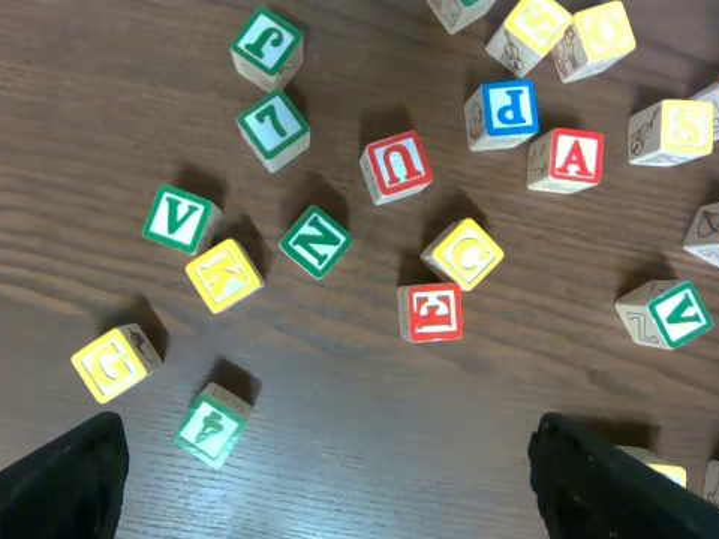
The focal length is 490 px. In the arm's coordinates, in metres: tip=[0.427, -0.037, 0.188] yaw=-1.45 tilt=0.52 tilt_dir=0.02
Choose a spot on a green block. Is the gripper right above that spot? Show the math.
Green block: pixel (316, 241)
Where the gripper would land: (302, 346)
Offset right in the image ≈ 0.006 m
Offset up in the image ≈ 0.059 m
Image right, in the arm's axes = (cos(yaw), sin(yaw)) = (cos(-1.45), sin(-1.45)) = (0.121, -0.993)
Image up, in the arm's axes = (-sin(yaw), cos(yaw)) = (0.993, 0.121)
Move = offset right × image right + offset up × image up = 0.006 × (0.121, -0.993) + 0.059 × (0.993, 0.121) = (0.059, 0.001) m
Goal = tip + move = (0.427, -0.037) + (0.059, 0.001) = (0.486, -0.036) m
Distance to move = √(0.059² + 0.001²) = 0.059 m
Lined up (within 0.02 m)? 0.059 ≥ 0.02, so no
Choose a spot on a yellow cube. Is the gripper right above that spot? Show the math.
Yellow cube: pixel (223, 274)
Where the gripper would land: (302, 346)
Offset right in the image ≈ -0.042 m
Offset up in the image ≈ 0.040 m
Image right, in the arm's axes = (cos(yaw), sin(yaw)) = (cos(-1.45), sin(-1.45)) = (0.121, -0.993)
Image up, in the arm's axes = (-sin(yaw), cos(yaw)) = (0.993, 0.121)
Move = offset right × image right + offset up × image up = -0.042 × (0.121, -0.993) + 0.040 × (0.993, 0.121) = (0.035, 0.047) m
Goal = tip + move = (0.427, -0.037) + (0.035, 0.047) = (0.462, 0.010) m
Distance to move = √(0.035² + 0.047²) = 0.059 m
Lined up (within 0.02 m)? 0.059 ≥ 0.02, so no
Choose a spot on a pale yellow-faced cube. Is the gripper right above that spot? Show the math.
Pale yellow-faced cube: pixel (117, 360)
Where the gripper would land: (302, 346)
Offset right in the image ≈ -0.097 m
Offset up in the image ≈ -0.005 m
Image right, in the arm's axes = (cos(yaw), sin(yaw)) = (cos(-1.45), sin(-1.45)) = (0.121, -0.993)
Image up, in the arm's axes = (-sin(yaw), cos(yaw)) = (0.993, 0.121)
Move = offset right × image right + offset up × image up = -0.097 × (0.121, -0.993) + (-0.005) × (0.993, 0.121) = (-0.017, 0.096) m
Goal = tip + move = (0.427, -0.037) + (-0.017, 0.096) = (0.410, 0.059) m
Distance to move = √((-0.017)² + 0.096²) = 0.097 m
Lined up (within 0.02 m)? 0.097 ≥ 0.02, so no
